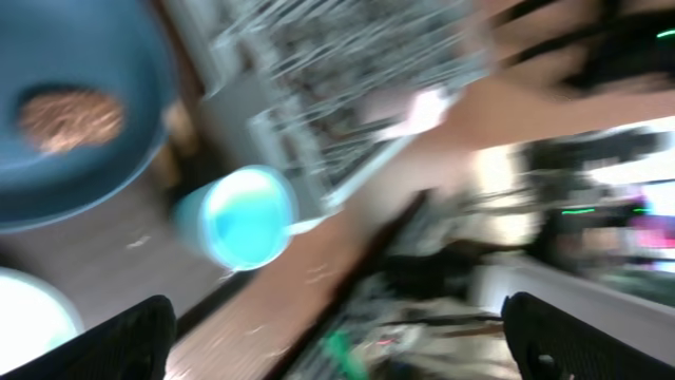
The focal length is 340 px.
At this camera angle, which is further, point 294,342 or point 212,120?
point 294,342

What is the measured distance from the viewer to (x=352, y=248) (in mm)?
478

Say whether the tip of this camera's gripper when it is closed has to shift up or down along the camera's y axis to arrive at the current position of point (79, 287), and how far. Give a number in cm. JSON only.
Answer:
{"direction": "down", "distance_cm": 3.9}

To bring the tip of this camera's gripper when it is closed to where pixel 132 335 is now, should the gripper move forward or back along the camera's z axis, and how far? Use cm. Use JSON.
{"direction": "back", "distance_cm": 1.9}

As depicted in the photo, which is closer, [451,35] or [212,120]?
[212,120]

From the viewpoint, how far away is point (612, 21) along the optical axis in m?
0.278

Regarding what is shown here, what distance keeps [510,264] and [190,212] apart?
13.05 inches

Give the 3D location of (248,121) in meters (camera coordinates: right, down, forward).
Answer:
(-0.084, -0.063, 0.315)

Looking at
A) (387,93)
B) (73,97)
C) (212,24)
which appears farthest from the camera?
(387,93)

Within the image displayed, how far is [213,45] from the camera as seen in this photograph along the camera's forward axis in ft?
0.963

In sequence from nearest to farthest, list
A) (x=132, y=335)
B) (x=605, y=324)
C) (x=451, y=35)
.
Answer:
1. (x=132, y=335)
2. (x=605, y=324)
3. (x=451, y=35)

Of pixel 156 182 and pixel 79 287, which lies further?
pixel 156 182

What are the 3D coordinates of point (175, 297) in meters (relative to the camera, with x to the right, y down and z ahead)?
(-0.145, 0.094, 0.301)

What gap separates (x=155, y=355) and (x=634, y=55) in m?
0.375

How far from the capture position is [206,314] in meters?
0.317

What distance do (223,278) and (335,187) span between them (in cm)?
16.9

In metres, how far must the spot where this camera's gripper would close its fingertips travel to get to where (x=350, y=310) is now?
0.359

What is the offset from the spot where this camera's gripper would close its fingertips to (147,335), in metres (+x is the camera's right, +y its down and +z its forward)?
(-0.046, 0.001, -0.013)

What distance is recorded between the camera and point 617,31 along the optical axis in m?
0.277

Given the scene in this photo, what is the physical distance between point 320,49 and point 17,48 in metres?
0.299

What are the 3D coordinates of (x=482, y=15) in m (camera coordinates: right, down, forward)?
(0.305, -0.374, 0.727)

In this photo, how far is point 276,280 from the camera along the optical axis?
1.260 feet

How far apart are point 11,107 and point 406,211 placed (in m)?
0.496

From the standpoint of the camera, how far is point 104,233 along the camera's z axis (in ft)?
0.873

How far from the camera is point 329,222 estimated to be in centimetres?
45.0

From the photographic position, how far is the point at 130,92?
27.4cm

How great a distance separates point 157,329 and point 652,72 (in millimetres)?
379
